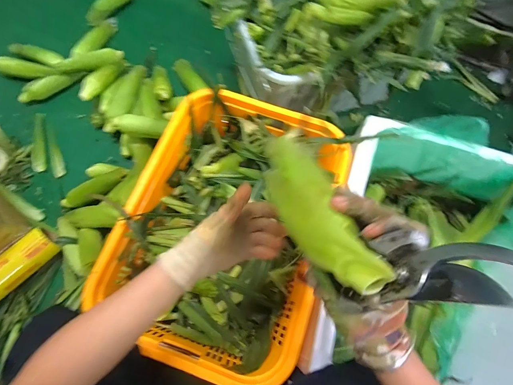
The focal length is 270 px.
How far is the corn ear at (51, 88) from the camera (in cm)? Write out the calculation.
Endpoints: (17, 97), (85, 75)
True size ≈ 26.0 cm
Apparent size = √((85 − 17)² + (97 − 75)²) = 71 px
Distance from the camera = focal length × true size ÷ apparent size = 270 × 26.0 ÷ 71 = 98.9 cm
